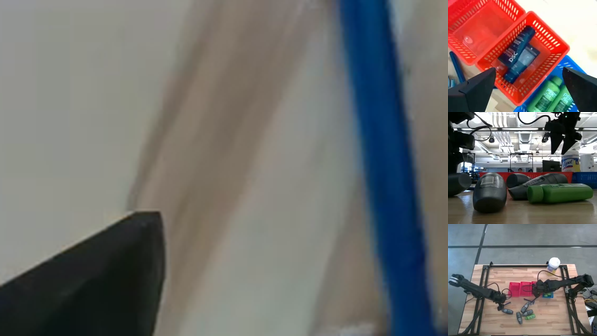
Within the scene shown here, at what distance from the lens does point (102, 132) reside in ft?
0.486

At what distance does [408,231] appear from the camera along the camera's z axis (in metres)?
0.151

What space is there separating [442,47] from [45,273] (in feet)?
0.347

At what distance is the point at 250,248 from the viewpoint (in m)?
0.155

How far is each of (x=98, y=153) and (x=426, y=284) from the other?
0.079 metres

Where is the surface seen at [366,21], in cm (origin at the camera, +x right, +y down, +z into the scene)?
(3.0, -3.1, 14.2)

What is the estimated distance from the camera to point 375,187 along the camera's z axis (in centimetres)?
15.0

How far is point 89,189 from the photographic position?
0.150 metres

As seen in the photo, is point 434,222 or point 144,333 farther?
point 434,222

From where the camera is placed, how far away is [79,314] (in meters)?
0.080

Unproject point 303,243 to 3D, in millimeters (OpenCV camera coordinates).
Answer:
(18, 17, 156)

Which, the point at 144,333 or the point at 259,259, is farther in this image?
the point at 259,259

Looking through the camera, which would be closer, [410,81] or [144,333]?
[144,333]

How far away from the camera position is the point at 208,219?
0.153 m

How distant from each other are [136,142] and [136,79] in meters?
0.013

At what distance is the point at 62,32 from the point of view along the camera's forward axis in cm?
14.5

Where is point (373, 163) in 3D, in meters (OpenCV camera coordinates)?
(0.033, -0.001, 0.149)

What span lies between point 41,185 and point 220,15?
52 mm

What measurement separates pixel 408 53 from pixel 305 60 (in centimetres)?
2.4

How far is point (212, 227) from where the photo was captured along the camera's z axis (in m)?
0.153
